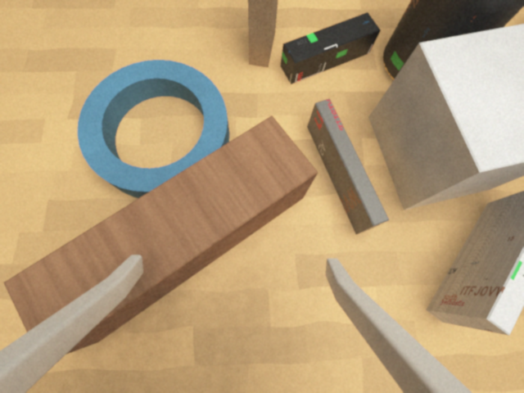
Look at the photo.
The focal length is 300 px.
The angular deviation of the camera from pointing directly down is 16 degrees.
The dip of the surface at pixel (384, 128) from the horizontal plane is 90 degrees.
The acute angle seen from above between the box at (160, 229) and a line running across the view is 36 degrees.
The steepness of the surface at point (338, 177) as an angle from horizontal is 90 degrees.
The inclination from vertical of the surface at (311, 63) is 0 degrees.
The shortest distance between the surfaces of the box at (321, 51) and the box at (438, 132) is 6 cm.
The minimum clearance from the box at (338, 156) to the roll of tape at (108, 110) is 7 cm.
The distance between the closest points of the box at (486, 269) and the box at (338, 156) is 6 cm.
